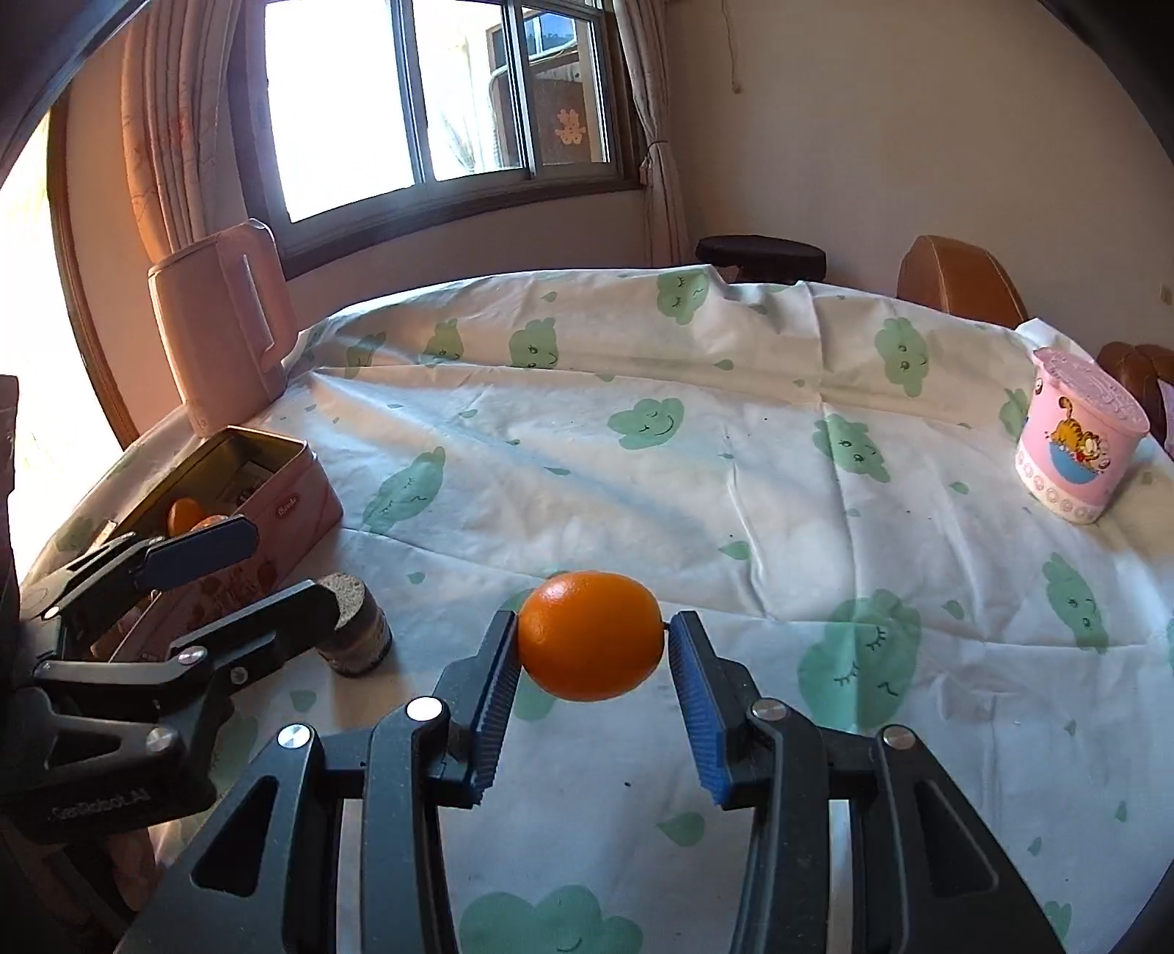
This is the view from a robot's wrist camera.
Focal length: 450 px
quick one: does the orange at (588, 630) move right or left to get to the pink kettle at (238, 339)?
left
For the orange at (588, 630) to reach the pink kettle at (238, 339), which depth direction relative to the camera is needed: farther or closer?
farther
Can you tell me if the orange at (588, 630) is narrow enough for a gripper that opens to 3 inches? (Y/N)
Y.
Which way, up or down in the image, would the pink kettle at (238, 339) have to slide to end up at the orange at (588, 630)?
down
